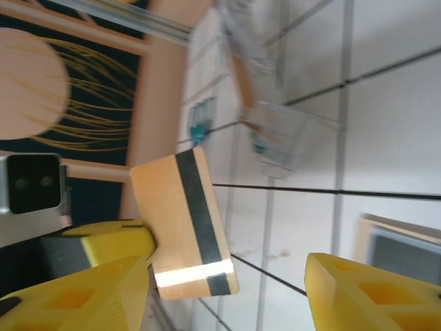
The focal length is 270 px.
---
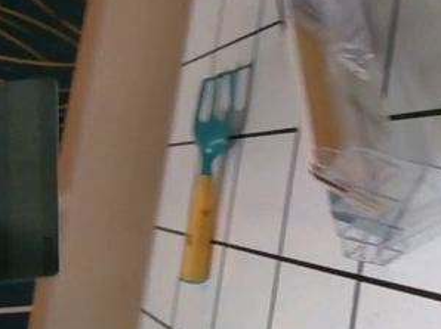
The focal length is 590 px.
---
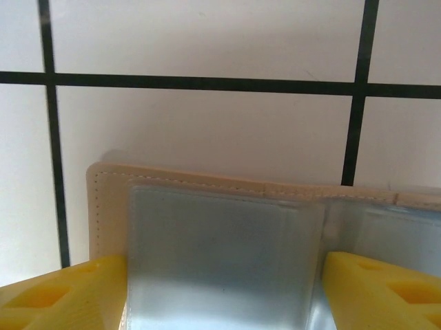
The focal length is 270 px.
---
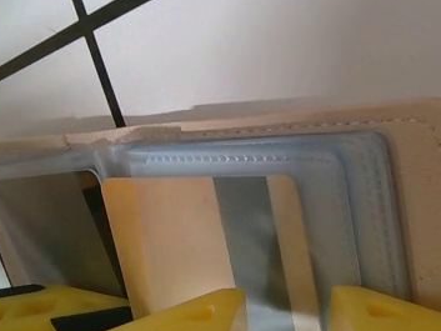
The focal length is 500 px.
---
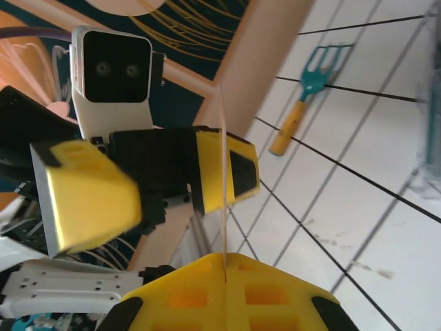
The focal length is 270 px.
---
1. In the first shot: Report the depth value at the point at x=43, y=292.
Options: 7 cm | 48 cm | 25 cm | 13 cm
7 cm
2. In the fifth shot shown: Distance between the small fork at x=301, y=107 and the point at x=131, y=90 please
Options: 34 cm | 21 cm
34 cm
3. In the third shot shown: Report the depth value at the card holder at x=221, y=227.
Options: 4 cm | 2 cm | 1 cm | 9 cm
9 cm
